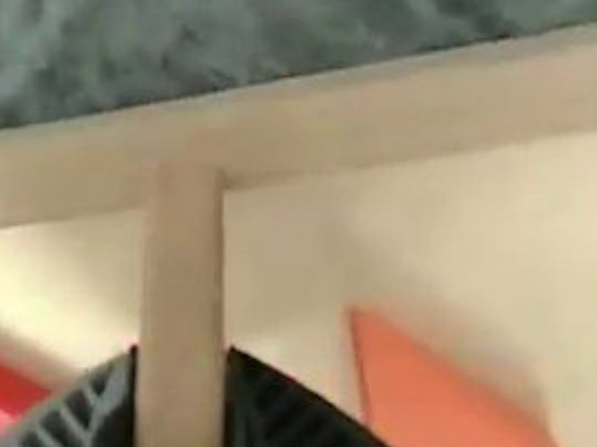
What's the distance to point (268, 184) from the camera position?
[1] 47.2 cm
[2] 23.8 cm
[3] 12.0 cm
3
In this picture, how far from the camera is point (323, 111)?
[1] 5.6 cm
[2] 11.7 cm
2
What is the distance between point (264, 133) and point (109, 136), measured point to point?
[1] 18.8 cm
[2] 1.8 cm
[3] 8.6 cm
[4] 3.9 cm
2
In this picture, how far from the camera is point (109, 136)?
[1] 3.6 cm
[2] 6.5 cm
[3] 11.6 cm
3
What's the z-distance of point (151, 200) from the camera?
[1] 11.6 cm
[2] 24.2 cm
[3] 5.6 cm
1
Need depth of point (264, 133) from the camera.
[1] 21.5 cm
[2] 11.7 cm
2
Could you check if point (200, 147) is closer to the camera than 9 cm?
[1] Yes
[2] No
2
